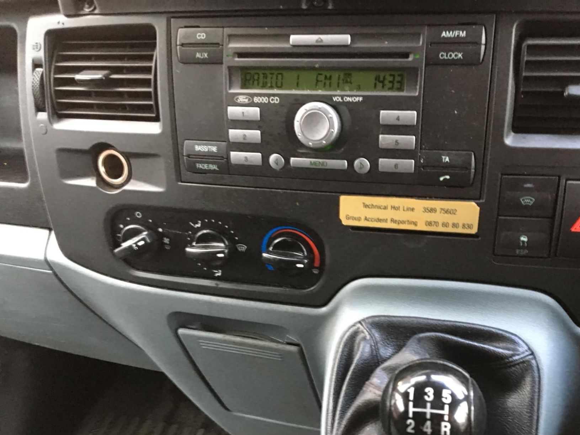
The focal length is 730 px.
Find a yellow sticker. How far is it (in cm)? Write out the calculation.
Position in the image: (409, 214)
Endpoints: (339, 209), (477, 218)
Span in pixels = √((477 - 339)² + (218 - 209)²) = 138 px
True span ≈ 9.4 cm
Depth = focal length · true span / span in pixels = 730 · 9.4 / 138 = 49.7 cm
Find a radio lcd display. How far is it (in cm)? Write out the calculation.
Position in the image: (323, 80)
Endpoints: (241, 78), (405, 81)
Span in pixels = √((405 - 241)² + (81 - 78)²) = 164 px
True span ≈ 10.9 cm
Depth = focal length · true span / span in pixels = 730 · 10.9 / 164 = 48.5 cm
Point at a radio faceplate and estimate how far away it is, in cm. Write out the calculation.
Position in the image: (338, 107)
Endpoints: (177, 104), (485, 110)
Span in pixels = √((485 - 177)² + (110 - 104)²) = 308 px
True span ≈ 20.5 cm
Depth = focal length · true span / span in pixels = 730 · 20.5 / 308 = 48.6 cm
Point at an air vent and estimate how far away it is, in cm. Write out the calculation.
Position in the image: (105, 73)
Endpoints: (52, 76), (154, 70)
Span in pixels = √((154 - 52)² + (76 - 70)²) = 102 px
True span ≈ 7.6 cm
Depth = focal length · true span / span in pixels = 730 · 7.6 / 102 = 54.4 cm
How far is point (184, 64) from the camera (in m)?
0.51
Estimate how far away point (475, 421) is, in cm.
40.2
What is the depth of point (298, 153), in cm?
50.3
